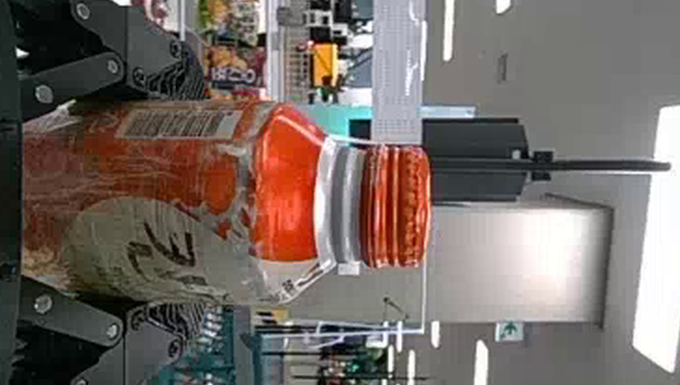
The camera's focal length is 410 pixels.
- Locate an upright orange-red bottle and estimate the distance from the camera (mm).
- 286,195, 116 mm
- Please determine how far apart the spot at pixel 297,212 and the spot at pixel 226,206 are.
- About 20 mm
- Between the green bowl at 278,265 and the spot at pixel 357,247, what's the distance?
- I can't spot any green bowl.
